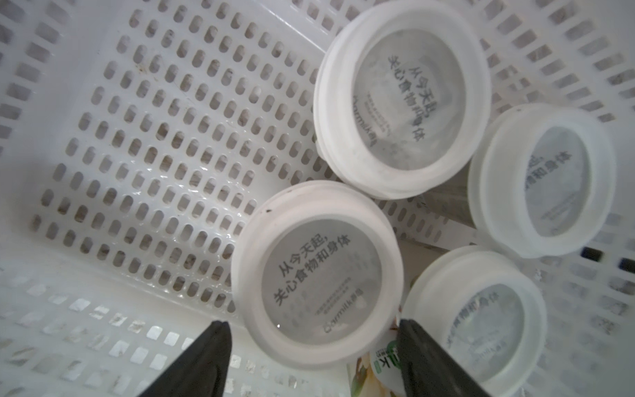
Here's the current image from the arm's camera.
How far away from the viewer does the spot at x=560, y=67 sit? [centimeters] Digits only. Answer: 11.2
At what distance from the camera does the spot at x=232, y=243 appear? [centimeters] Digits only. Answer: 15.6
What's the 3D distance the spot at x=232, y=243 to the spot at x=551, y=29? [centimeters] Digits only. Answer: 19.3
